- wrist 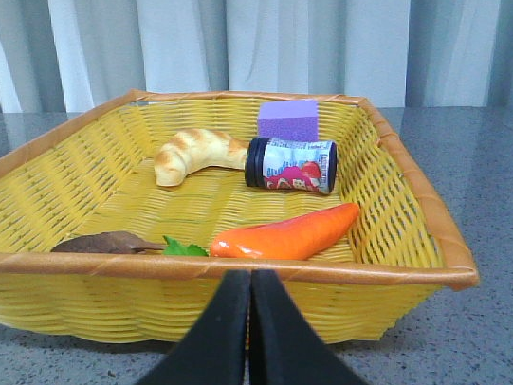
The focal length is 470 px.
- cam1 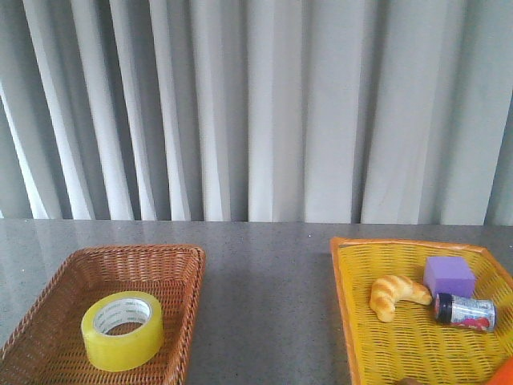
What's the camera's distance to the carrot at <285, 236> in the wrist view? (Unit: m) 0.296
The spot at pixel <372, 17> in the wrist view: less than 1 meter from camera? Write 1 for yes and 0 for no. 1
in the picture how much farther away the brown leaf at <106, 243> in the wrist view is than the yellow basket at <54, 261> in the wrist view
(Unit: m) 0.091
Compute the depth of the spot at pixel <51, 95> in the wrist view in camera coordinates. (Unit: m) 0.762
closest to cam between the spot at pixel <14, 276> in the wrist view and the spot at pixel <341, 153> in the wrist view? spot at pixel <14, 276> in the wrist view
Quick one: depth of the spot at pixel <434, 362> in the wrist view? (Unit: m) 0.251
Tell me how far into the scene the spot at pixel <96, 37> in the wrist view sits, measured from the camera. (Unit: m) 0.724
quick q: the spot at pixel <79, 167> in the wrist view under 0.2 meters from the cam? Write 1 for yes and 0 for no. 0
